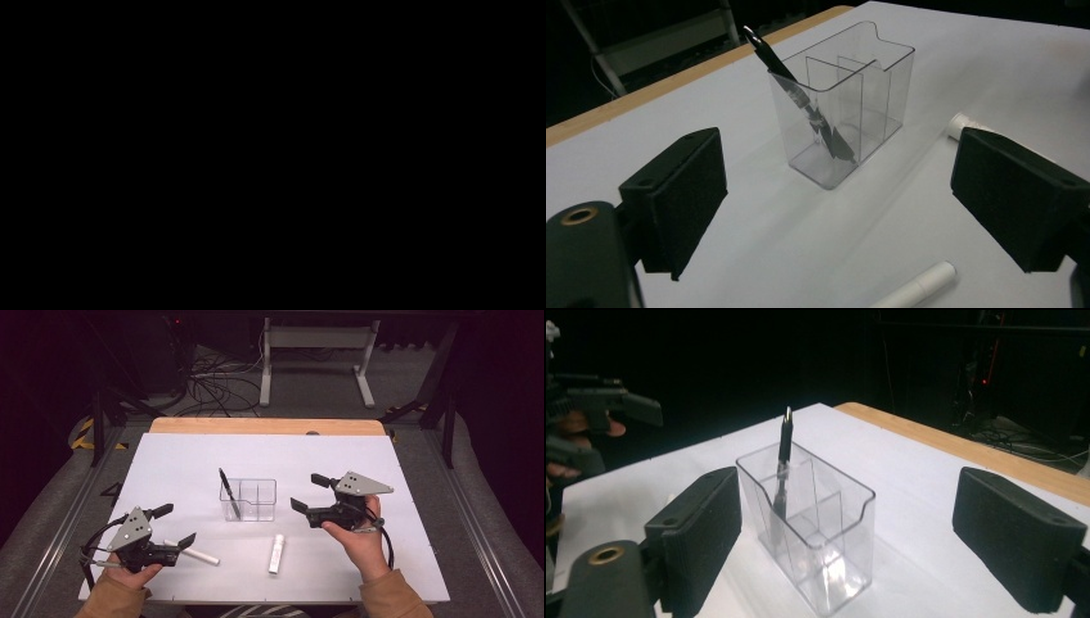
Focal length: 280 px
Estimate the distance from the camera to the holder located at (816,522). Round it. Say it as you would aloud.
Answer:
Twenty-four centimetres
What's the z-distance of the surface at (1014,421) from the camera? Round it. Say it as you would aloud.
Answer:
One hundred seventy-nine centimetres
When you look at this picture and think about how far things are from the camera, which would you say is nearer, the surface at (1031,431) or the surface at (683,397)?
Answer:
The surface at (683,397)
